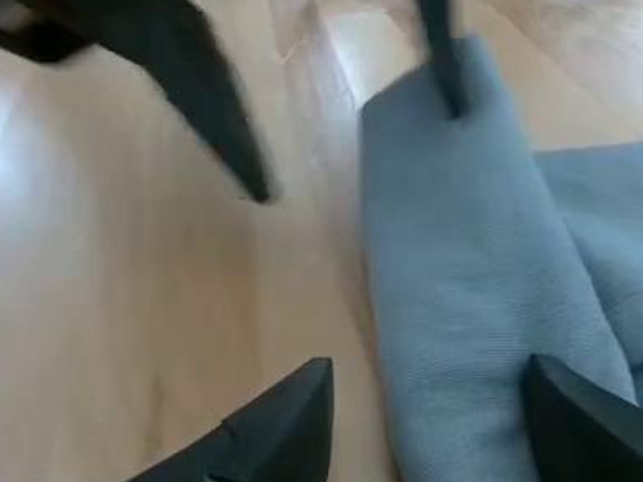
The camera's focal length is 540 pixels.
Input: Please check if the fingers are aligned to the thick roll at x=456, y=317 within 0.027m.
Output: yes
Input: depth from camera for the thick roll at x=456, y=317
[m] Reply in plain English.
Output: The z-distance from the camera to the thick roll at x=456, y=317 is 0.110m.
